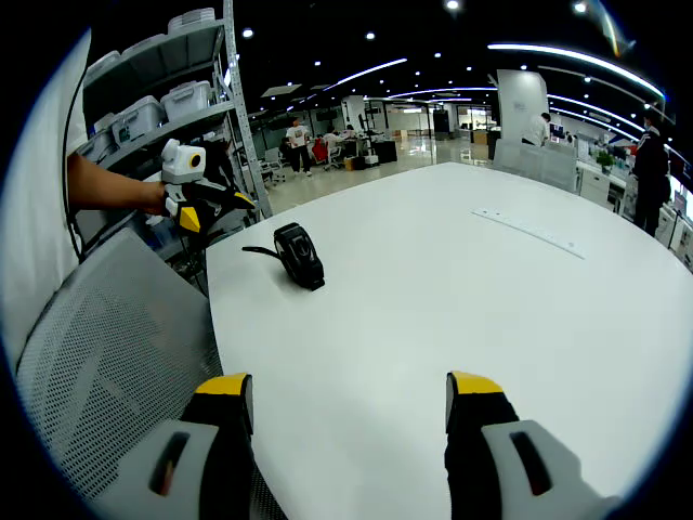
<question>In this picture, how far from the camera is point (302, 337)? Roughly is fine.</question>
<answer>It's about 10 in away.</answer>
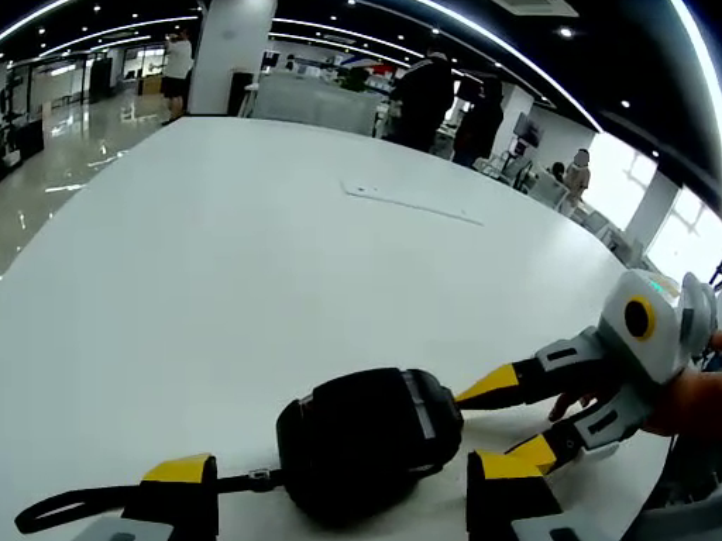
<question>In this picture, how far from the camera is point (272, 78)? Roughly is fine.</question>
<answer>It's about 35 in away.</answer>
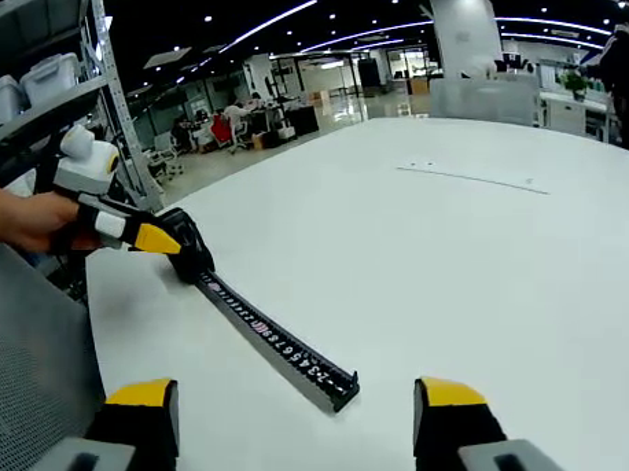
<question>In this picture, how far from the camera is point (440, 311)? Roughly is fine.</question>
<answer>It's about 9 in away.</answer>
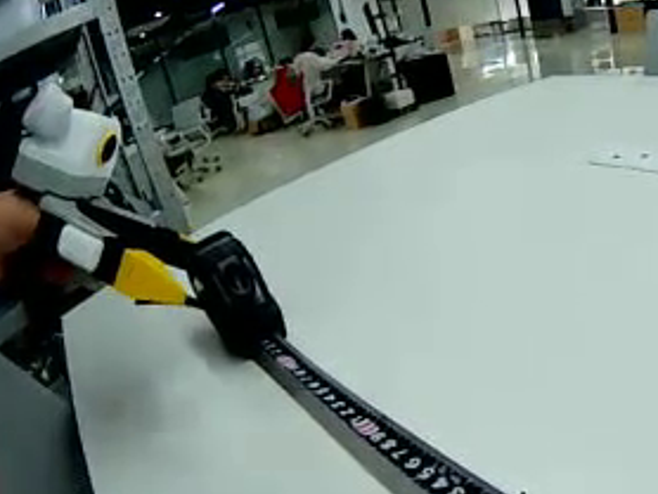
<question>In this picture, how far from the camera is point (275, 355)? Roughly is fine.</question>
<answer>It's about 14 in away.</answer>
